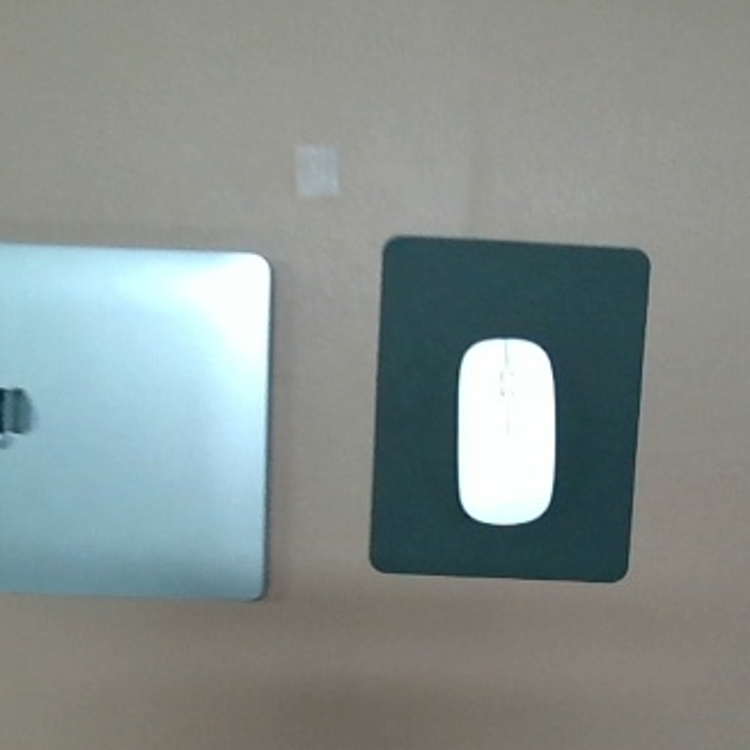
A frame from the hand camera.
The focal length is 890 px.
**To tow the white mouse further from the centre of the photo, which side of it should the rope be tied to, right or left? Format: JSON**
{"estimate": "right"}

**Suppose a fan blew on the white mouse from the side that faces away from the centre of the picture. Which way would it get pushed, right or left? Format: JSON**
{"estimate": "left"}

